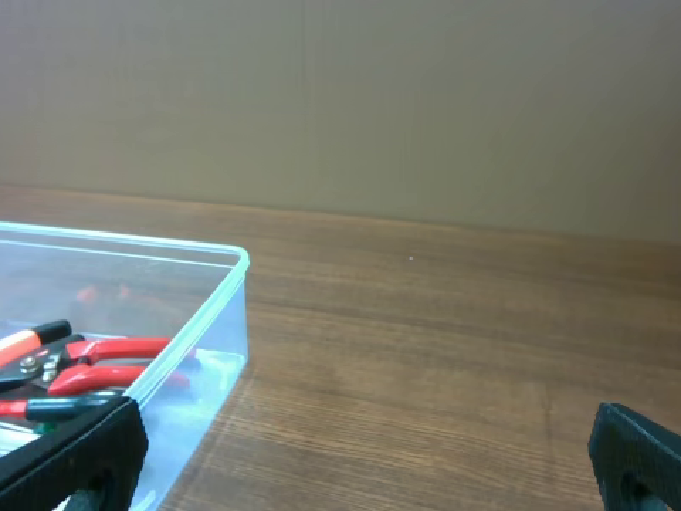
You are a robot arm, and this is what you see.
Point to the plain beige wall.
column 487, row 98
